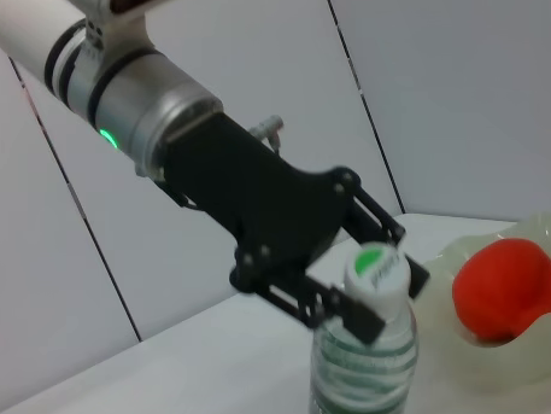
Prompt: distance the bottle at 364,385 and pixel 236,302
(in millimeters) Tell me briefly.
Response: Straight-line distance, the bottle at 364,385 to pixel 236,302: 504 millimeters.

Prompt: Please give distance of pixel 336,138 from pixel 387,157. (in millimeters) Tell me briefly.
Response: The distance from pixel 336,138 to pixel 387,157 is 76 millimeters.

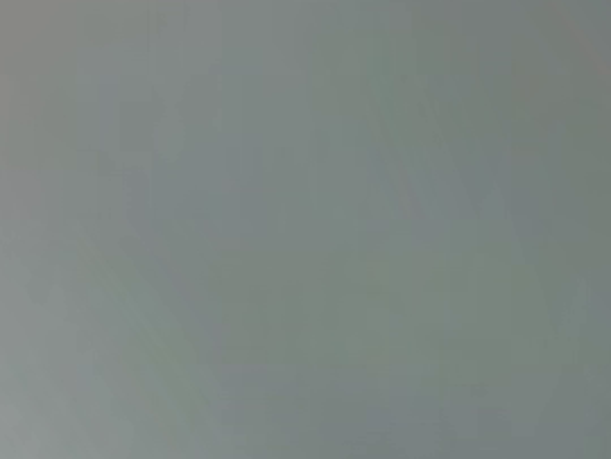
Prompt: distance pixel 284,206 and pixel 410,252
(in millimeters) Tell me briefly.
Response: Straight-line distance, pixel 284,206 to pixel 410,252: 19 millimeters.

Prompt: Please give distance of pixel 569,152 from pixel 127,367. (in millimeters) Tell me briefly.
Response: The distance from pixel 569,152 to pixel 127,367 is 71 millimeters.

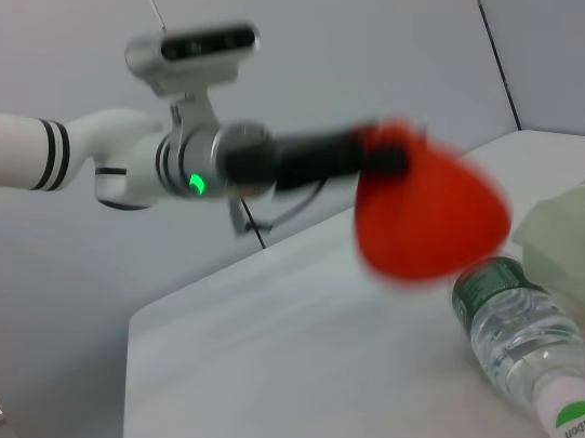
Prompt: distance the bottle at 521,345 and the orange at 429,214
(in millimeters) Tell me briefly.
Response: Straight-line distance, the bottle at 521,345 to the orange at 429,214: 87 millimeters.

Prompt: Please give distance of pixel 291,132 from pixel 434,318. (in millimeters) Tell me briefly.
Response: The distance from pixel 291,132 to pixel 434,318 is 387 millimeters.

